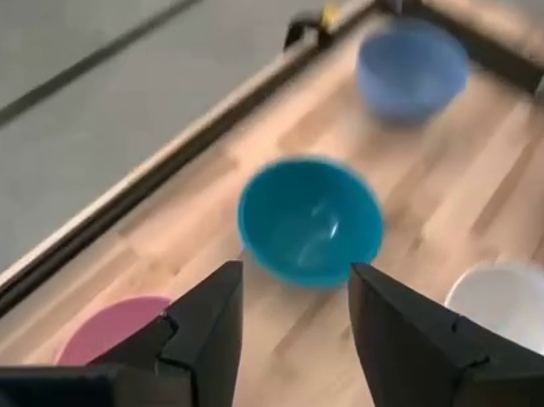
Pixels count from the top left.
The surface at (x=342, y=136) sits 0.629 metres from the camera.
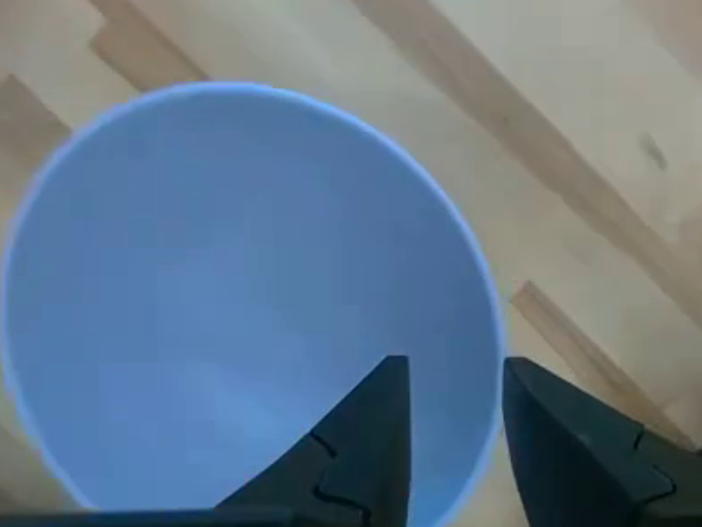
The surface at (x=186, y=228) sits 0.184 metres from the camera.
